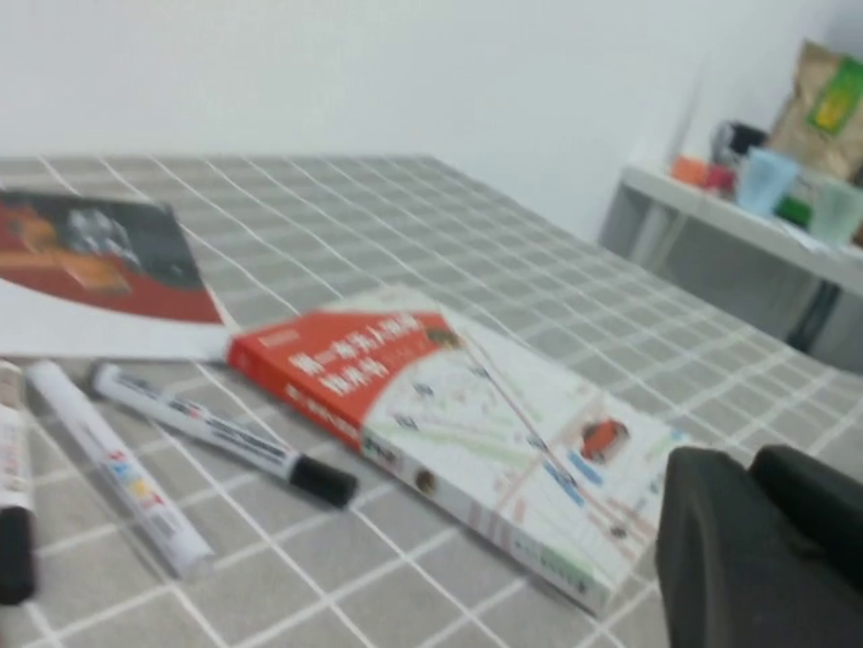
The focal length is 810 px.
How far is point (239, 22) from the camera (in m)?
0.722
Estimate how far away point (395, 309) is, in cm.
55.6
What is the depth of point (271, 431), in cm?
42.4
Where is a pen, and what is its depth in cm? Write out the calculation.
Location: (331, 485)
Edge pixels: (92, 374), (352, 494)
Apparent size = √((352 - 92)² + (494 - 374)²) = 286 px
Actual size ≈ 14.4 cm
Depth = focal length · actual size / apparent size = 810 · 14.4 / 286 = 40.8 cm
